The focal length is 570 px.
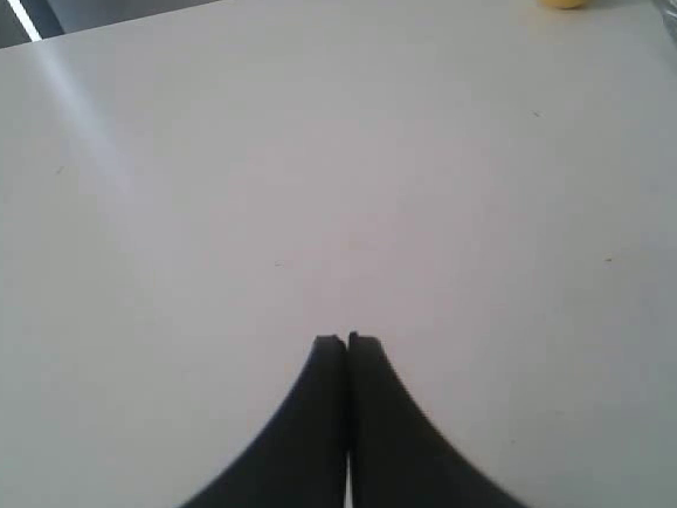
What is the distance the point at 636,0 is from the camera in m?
0.473

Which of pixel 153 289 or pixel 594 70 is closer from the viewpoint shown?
pixel 153 289

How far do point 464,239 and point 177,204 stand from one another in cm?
19.1

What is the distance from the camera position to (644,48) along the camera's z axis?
0.414 metres

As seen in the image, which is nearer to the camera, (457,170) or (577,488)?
(577,488)

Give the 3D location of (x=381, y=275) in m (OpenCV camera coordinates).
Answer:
(0.022, 0.011, 0.298)

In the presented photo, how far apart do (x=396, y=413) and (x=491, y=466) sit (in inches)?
5.82

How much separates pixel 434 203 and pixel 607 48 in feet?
0.694

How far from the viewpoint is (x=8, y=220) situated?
0.401 metres

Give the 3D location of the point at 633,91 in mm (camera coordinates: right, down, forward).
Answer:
(194, -107, 377)

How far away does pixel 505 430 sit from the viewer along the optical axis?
226mm

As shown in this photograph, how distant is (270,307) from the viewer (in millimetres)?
296

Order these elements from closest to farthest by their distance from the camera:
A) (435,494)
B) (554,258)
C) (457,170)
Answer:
1. (435,494)
2. (554,258)
3. (457,170)

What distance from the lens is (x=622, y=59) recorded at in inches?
16.16

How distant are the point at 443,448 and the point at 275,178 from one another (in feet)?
1.040

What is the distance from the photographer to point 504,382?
0.241 meters

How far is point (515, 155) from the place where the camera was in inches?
13.88

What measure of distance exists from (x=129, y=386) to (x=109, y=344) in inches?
1.32

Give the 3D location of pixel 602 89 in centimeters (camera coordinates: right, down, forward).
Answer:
(17.8, -11.1, 38.6)

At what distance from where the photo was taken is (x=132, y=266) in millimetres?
341

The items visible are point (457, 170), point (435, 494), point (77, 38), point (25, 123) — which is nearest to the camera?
point (435, 494)

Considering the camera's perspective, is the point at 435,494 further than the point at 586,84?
No

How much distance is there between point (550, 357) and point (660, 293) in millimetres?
61
